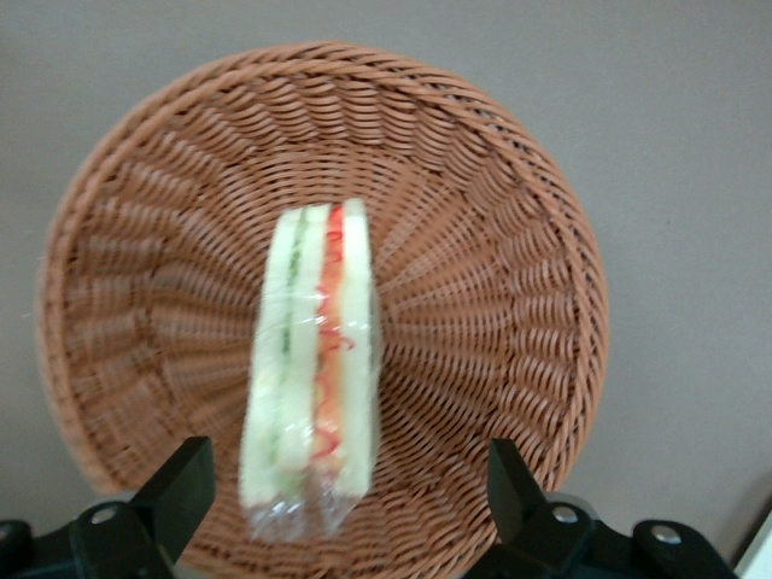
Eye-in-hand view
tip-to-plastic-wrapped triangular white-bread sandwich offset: left: 2 cm, then up: 2 cm, then forward: 3 cm
